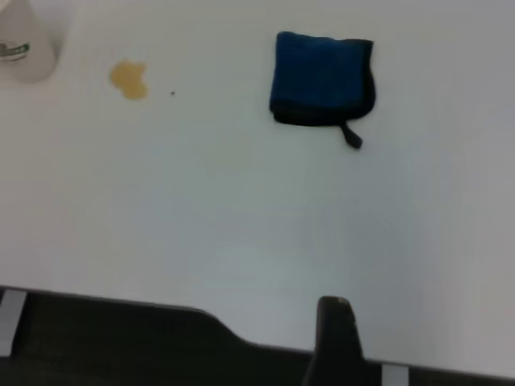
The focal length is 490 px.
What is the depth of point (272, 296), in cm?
46.7
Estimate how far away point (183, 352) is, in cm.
112.2
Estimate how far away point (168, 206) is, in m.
0.51
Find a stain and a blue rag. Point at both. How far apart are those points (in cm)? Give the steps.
Stain: pixel (127, 72), depth ≈ 58.6 cm
Blue rag: pixel (323, 88), depth ≈ 54.4 cm
Offset across the image ≈ 22.8 cm
Depth offset = 58.6 − 54.4 = 4.2 cm
Straight-line distance = √(offset across the image² + depth offset²) = √(22.8² + 4.2²) = 23.2 cm
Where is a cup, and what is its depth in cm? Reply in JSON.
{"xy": [27, 54], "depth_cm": 54.8}
